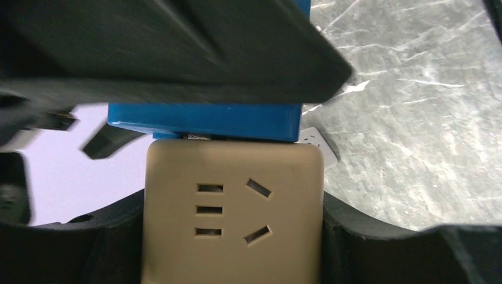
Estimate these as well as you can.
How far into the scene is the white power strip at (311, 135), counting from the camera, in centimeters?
35.0

